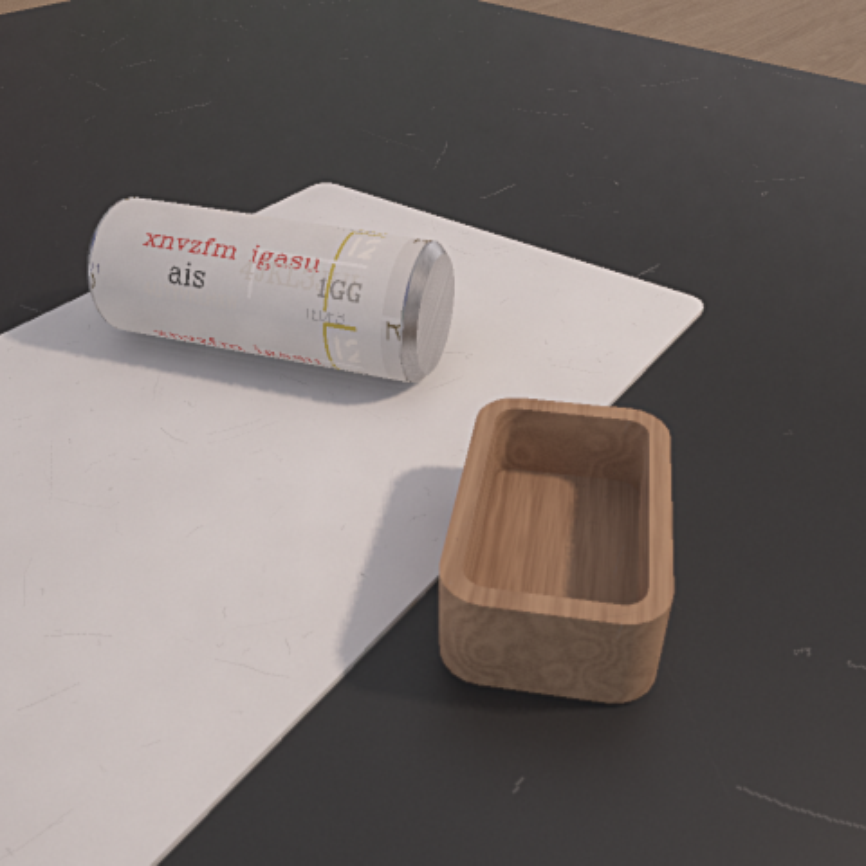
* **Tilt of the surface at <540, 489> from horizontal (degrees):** 0 degrees
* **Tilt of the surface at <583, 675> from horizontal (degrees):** 90 degrees
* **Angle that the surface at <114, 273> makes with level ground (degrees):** 68 degrees
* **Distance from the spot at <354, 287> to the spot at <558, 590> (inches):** 5 in
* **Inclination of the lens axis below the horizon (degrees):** 38 degrees
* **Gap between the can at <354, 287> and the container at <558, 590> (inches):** 2 in
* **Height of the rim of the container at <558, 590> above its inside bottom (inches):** 1 in
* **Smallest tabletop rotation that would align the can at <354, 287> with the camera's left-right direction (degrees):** 18 degrees
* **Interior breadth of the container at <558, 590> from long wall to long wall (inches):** 2 in
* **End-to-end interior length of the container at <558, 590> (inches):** 3 in
